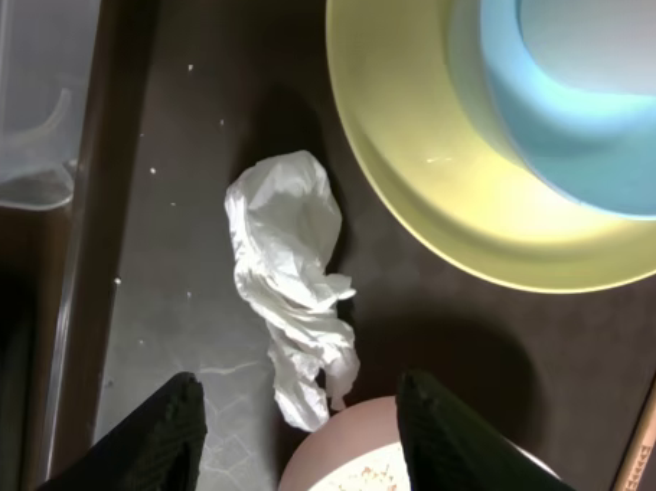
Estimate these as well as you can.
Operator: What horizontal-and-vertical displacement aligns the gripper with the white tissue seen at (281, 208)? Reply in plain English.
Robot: Needs 0.4 cm to the left and 1.3 cm up to point at the white tissue.
